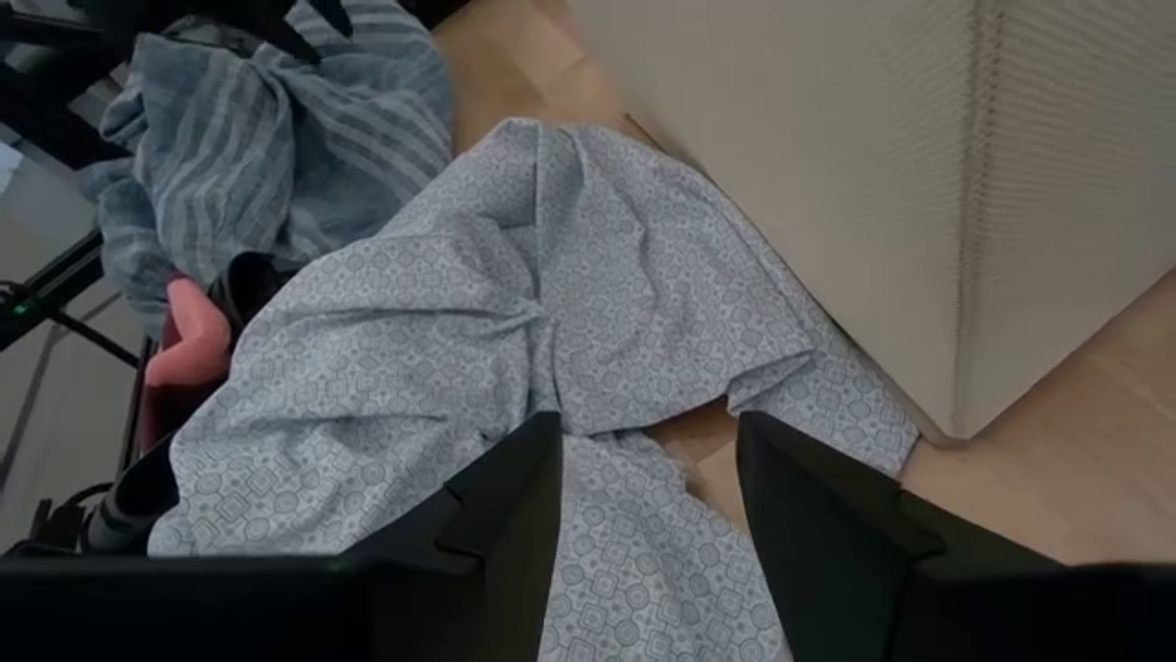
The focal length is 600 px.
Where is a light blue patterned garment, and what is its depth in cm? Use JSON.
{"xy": [287, 148], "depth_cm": 42.0}
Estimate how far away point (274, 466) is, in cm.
19.3
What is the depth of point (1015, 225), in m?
0.132
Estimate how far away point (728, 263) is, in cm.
25.1
